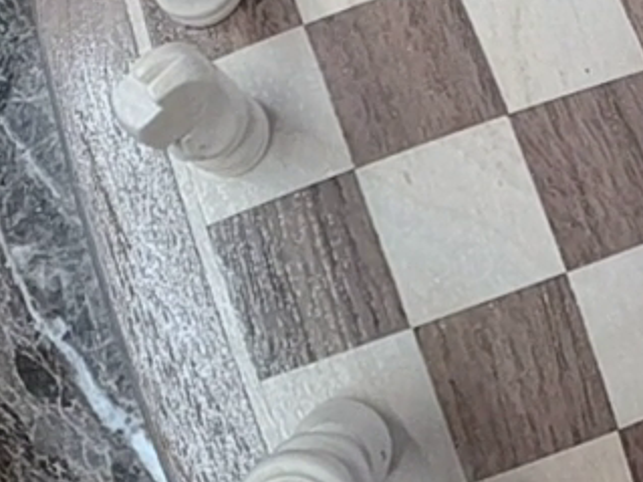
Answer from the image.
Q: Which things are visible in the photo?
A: Chess pieces, a chequered board, a marbled surface
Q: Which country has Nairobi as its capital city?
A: Kenya
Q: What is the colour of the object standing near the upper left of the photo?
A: White
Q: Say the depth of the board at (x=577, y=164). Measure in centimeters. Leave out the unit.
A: 11.9
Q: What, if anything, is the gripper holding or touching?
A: No gripper is visible in the photo, and nothing is seen being held or touched.
